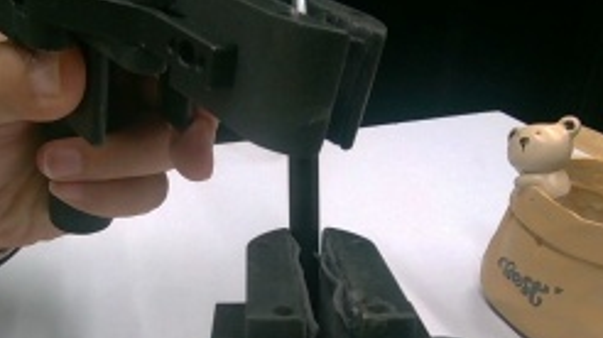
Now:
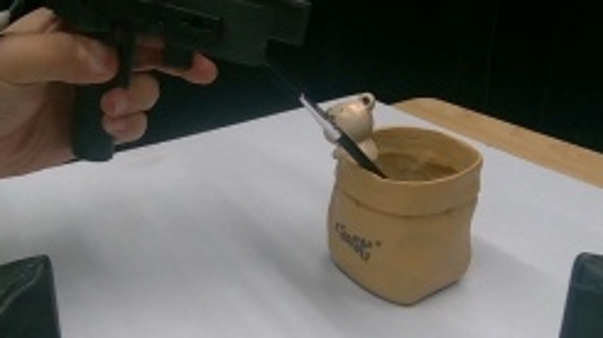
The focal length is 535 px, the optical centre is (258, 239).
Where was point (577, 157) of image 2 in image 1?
out of view
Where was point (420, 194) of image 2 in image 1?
out of view
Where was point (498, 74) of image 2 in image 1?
out of view
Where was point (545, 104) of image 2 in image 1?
out of view
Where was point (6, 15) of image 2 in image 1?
moved
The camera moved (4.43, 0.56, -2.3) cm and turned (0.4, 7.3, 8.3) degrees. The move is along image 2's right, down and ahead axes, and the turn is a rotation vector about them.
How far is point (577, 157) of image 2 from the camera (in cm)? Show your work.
In image 1: out of view, so can't triangulate
Depth by eye ≈ 48.6 cm
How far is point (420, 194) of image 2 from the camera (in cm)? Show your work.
In image 1: out of view, so can't triangulate
Depth by eye ≈ 25.9 cm
